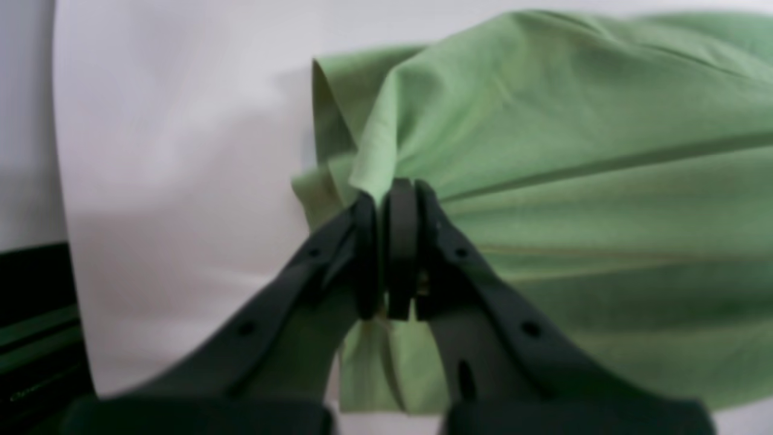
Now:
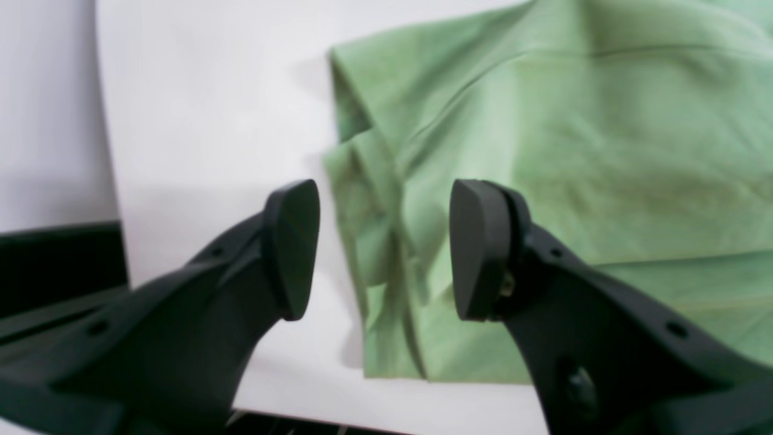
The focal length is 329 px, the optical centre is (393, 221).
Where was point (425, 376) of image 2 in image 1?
[404, 408]
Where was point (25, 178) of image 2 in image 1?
out of view
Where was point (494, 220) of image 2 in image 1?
moved
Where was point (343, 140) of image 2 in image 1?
[319, 162]
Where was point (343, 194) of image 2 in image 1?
[322, 218]
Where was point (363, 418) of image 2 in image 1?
out of view
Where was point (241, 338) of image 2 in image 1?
on the gripper
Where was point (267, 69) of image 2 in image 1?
[240, 79]
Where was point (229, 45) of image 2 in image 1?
[198, 50]
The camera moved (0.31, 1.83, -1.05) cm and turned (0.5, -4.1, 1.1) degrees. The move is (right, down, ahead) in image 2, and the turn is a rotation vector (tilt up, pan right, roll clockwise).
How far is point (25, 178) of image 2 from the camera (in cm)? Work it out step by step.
Same point in image 1: out of view, so can't triangulate
Depth ≈ 34.4 cm
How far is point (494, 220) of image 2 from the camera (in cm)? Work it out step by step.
Same point in image 1: it moved, so can't triangulate
Depth ≈ 8.2 cm
